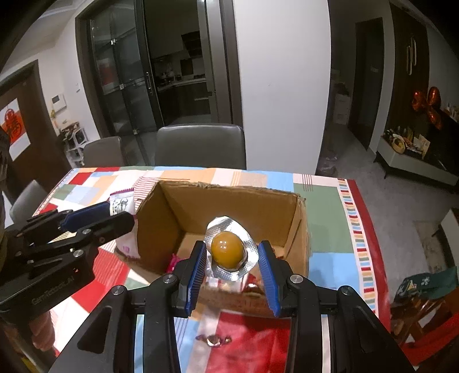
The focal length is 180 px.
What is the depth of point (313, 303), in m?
0.061
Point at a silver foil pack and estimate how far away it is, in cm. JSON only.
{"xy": [229, 252], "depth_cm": 11.2}
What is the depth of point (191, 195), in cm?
28.3
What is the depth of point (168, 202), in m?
0.311
